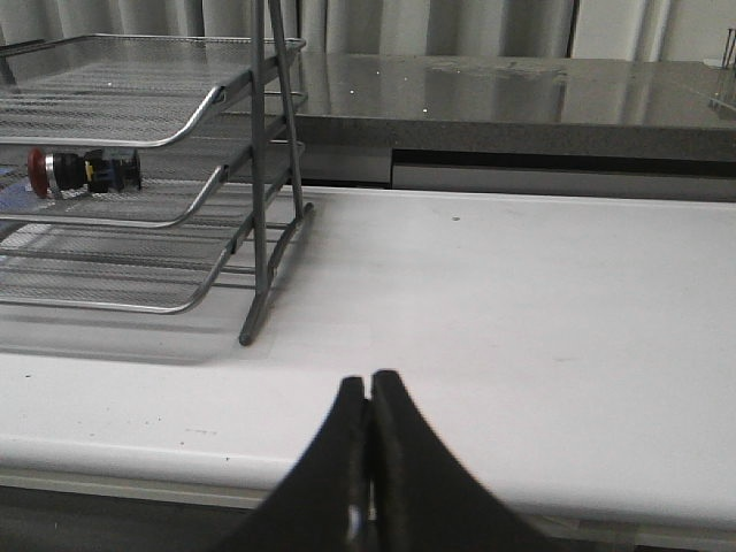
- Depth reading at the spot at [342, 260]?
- About 56.7 cm.
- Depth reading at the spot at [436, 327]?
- About 46.3 cm.
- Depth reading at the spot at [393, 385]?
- About 10.7 cm.
